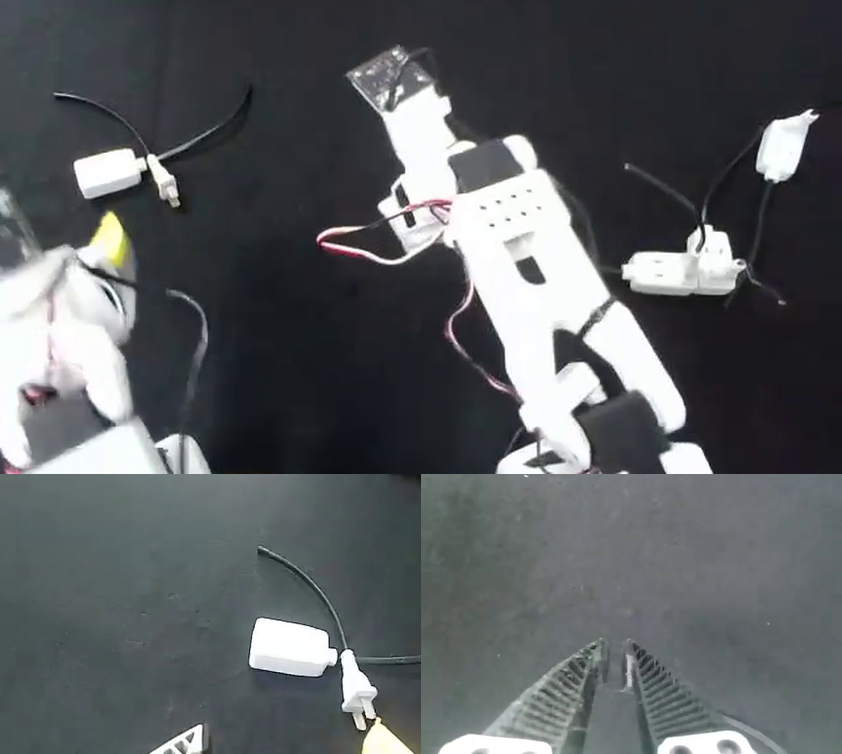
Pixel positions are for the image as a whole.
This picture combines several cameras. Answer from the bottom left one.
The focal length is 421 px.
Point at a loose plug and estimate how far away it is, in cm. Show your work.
Pixel: (357, 699)
Edge pixels: (341, 690), (376, 689)
Size in pixels = √((376 − 341)² + (690 − 689)²) = 35 px
True size ≈ 2.1 cm
Distance = focal length × true size / size in pixels = 421 × 2.1 / 35 = 25.3 cm
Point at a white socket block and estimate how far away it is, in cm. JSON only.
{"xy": [290, 648], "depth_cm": 26.7}
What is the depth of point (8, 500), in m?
0.39
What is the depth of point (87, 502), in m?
0.38
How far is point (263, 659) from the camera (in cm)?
27.0
